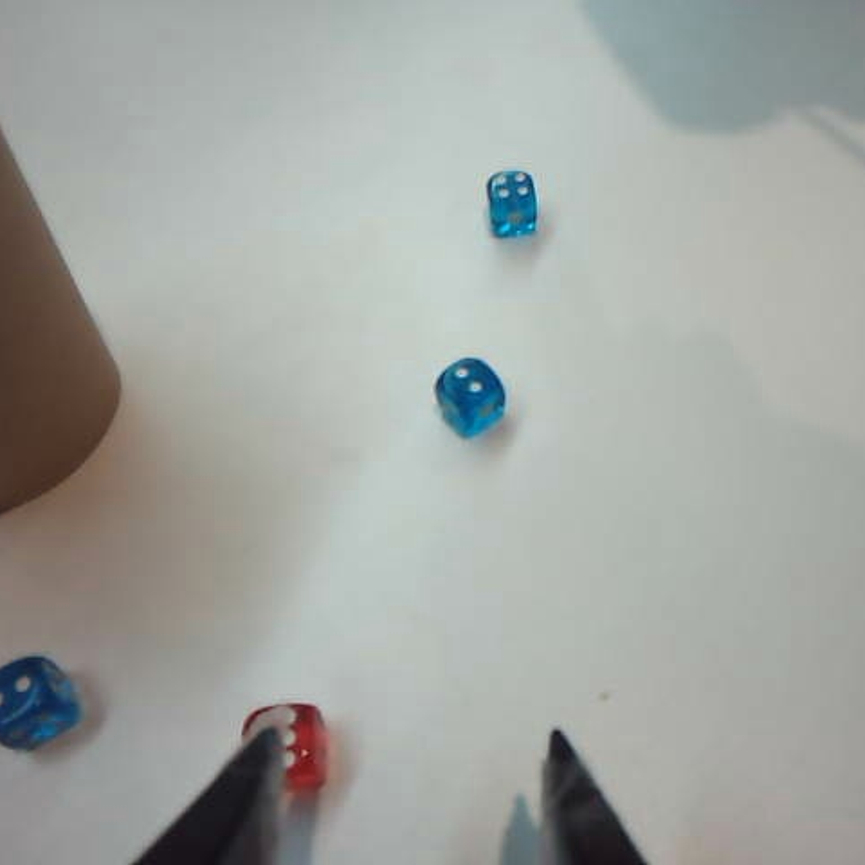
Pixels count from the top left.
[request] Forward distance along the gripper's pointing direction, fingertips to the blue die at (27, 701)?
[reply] approximately 34 mm
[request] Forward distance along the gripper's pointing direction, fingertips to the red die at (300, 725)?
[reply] approximately 30 mm
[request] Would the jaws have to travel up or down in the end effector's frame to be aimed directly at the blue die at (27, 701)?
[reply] down
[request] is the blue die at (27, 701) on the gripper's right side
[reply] no
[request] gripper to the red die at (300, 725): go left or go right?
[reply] left
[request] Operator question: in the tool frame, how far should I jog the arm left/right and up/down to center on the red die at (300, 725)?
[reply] left: 22 mm, then down: 28 mm
